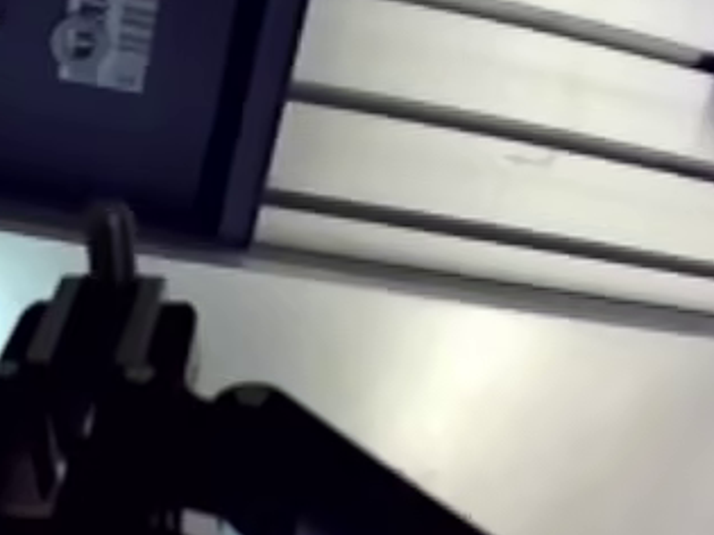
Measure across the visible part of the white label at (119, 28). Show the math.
True size: about 3.7 cm
Edges: (64, 20), (154, 34)
Size in the image = sqrt((154 - 64)^2 + (34 - 20)^2) = 91 px
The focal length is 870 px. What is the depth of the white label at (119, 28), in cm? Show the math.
Distance = focal length * true size / size in the image = 870 * 3.7 / 91 = 35.4 cm
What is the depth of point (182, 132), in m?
0.360
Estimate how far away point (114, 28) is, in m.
0.340
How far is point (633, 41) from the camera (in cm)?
34.9
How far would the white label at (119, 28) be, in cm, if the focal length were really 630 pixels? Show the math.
Distance = focal length * true size / size in the image = 630 * 3.7 / 91 = 25.6 cm
